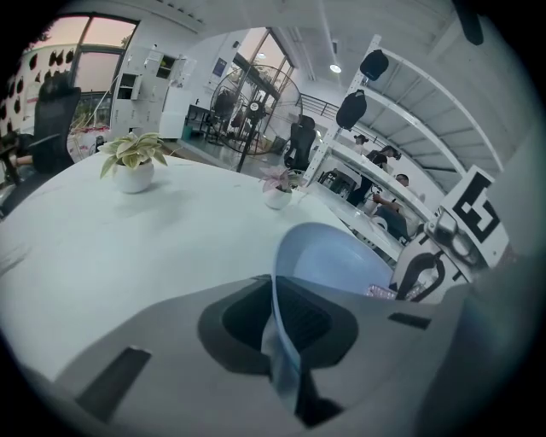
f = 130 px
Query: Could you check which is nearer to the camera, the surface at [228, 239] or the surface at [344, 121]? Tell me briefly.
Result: The surface at [228, 239], by the look of it.
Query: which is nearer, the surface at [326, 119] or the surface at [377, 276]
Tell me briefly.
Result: The closer one is the surface at [377, 276].
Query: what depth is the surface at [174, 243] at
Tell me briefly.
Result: Roughly 4.5 inches from the viewpoint.
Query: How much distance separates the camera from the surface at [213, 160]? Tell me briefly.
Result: Maybe 74.8 inches.
